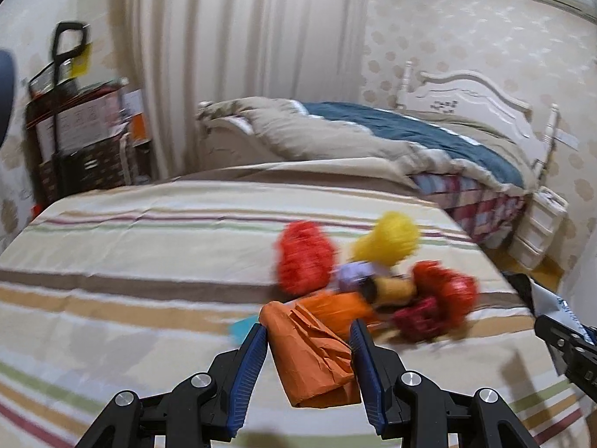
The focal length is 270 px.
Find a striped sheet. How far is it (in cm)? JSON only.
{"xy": [124, 290], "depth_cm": 21.7}
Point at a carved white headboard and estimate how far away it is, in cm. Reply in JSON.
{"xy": [462, 93], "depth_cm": 168.3}
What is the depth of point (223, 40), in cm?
132.0
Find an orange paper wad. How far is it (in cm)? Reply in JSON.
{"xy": [312, 361], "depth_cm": 10.0}
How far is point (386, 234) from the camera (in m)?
0.233
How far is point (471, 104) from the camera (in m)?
1.653
